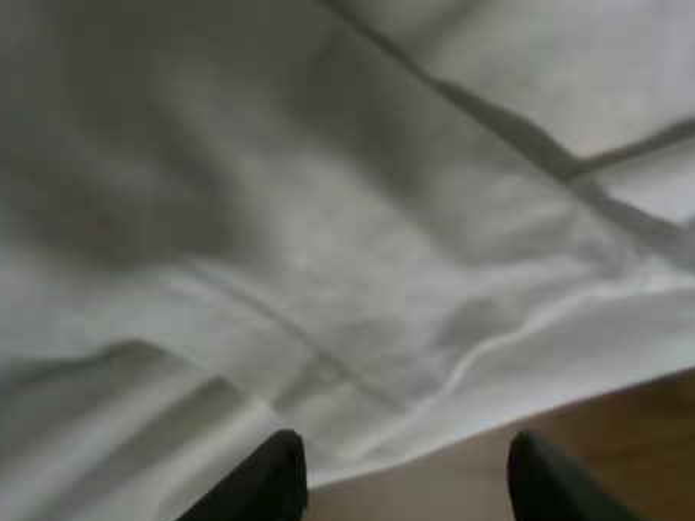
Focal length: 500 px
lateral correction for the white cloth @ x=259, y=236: left
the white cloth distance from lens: 133 millimetres
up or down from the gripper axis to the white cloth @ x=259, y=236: up
